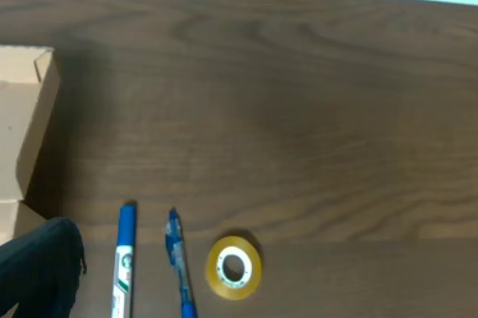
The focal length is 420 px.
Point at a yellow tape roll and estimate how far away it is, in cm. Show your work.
Position in the image: (234, 287)
Edges: (206, 268), (261, 268)
Span in pixels = 261 − 206 = 55 px
Real span ≈ 5.3 cm
Distance from the camera = focal length × real span ÷ span in pixels = 420 × 5.3 ÷ 55 = 40.5 cm
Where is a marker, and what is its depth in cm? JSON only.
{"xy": [123, 267], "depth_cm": 38.3}
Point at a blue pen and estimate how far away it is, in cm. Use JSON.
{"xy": [174, 240], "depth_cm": 41.1}
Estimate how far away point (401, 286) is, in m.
0.437
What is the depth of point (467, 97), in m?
0.568
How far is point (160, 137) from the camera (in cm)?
46.1
